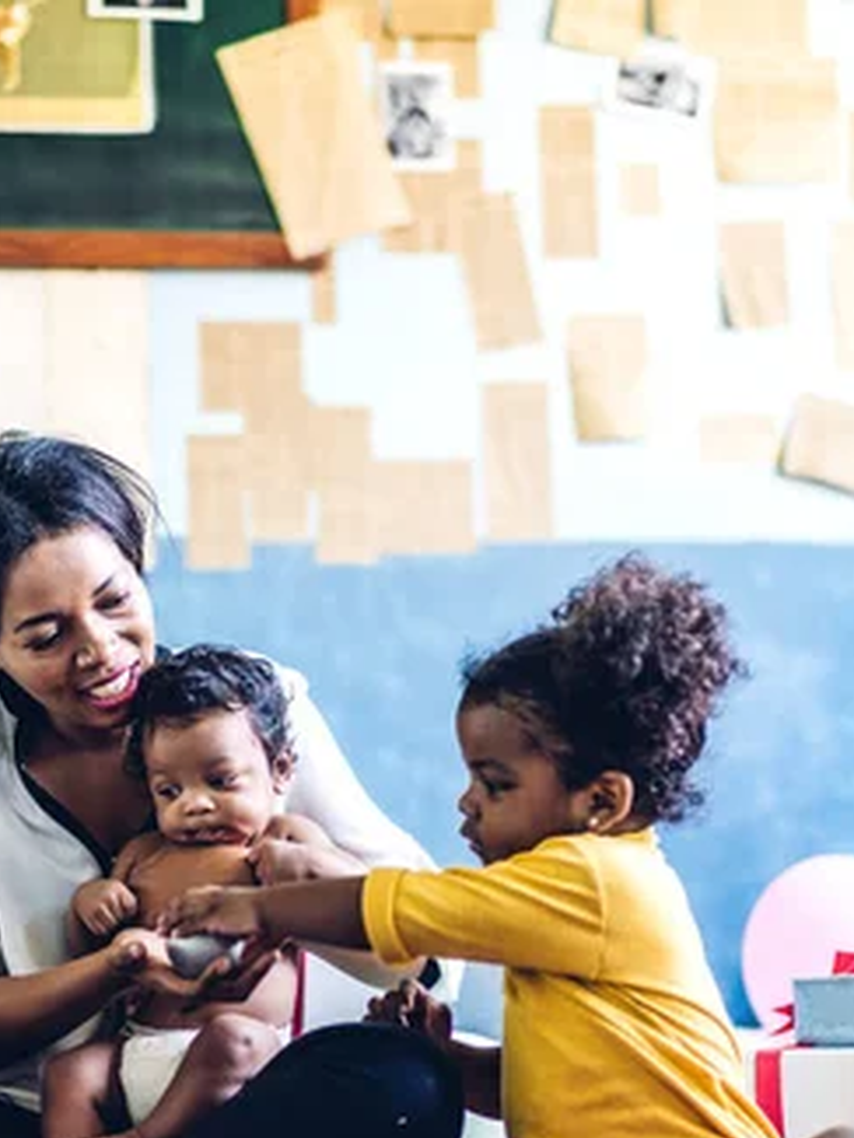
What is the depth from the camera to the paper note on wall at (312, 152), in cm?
298.4
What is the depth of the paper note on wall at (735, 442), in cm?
304.7
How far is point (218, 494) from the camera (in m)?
2.979
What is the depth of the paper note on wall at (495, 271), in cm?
302.9
